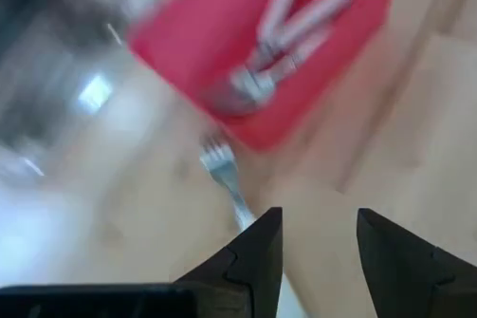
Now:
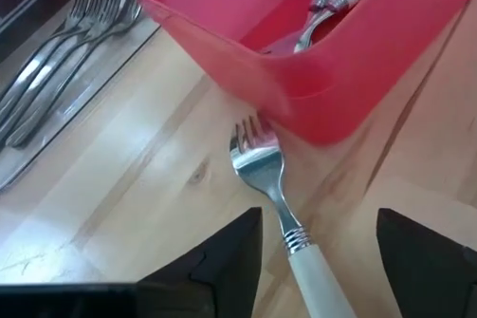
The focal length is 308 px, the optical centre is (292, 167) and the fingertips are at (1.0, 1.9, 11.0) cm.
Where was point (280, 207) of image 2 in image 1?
[235, 195]
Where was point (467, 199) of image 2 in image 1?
[338, 188]
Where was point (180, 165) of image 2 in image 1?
[166, 160]
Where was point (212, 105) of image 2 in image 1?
[185, 116]
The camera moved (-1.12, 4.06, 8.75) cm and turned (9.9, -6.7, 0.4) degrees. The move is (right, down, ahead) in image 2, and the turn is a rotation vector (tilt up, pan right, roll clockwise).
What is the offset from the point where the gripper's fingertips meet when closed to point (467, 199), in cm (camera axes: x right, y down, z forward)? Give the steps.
In image 1: (338, 188)
Lens distortion: small
Without the rotation = (338, 188) rotated by (-9.9, 6.7, -0.4) degrees = (378, 243)
Disparity in x = 378 - 467 = -89 px
Pixels from centre = 378 - 292 = 86 px
Depth = (focal length * move right - pixels from centre * move ahead) / disparity = (308 * (-1.12) - 86 * 8.75) / (-89) = (-344.96 - 752.5) / (-89) = -1097.46 / (-89) = 12.3 cm
Right of the camera = (x - centre x) * depth / focal length = (467 - 292) * 12.3 / 308 = 7.0 cm
Down from the camera = (y - centre y) * depth / focal length = (199 - 167) * 12.3 / 308 = 1.3 cm
Offset = (right, down, depth) - fingertips = (7.0, 1.3, 12.3) - (1.0, 1.9, 11.0) = (6.0, -0.6, 1.3) cm
Is that point where the fingertips would close? no
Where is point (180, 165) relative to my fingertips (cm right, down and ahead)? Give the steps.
In image 1: (166, 160)
Lens distortion: small
Without the rotation = (166, 160) rotated by (-9.9, 6.7, -0.4) degrees = (205, 214)
Disparity in y = 214 - 165 = 49 px
Pixels from centre = 214 - 167 = 47 px
Depth = (focal length * move down - pixels from centre * move ahead) / disparity = (308 * 4.06 - 47 * 8.75) / 49 = (1250.48 - 411.25) / 49 = 839.23 / 49 = 17.1 cm
Right of the camera = (x - centre x) * depth / focal length = (180 - 292) * 17.1 / 308 = -6.2 cm
Down from the camera = (y - centre y) * depth / focal length = (165 - 167) * 17.1 / 308 = -0.1 cm
Offset = (right, down, depth) - fingertips = (-6.2, -0.1, 17.1) - (1.0, 1.9, 11.0) = (-7.2, -2.0, 6.1) cm
Is that point where the fingertips would close? no
